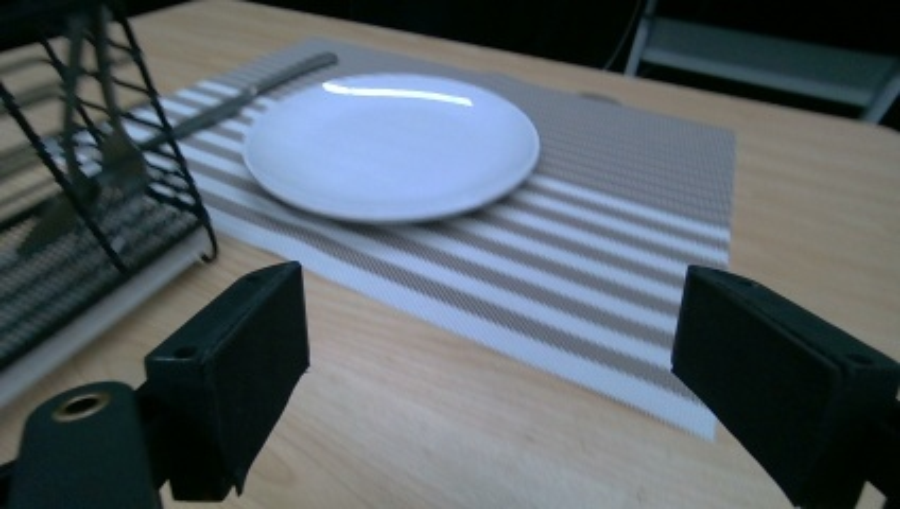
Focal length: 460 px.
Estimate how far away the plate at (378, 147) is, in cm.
30.6
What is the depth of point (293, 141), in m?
0.33
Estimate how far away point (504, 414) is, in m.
0.19
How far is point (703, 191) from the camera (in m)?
0.31
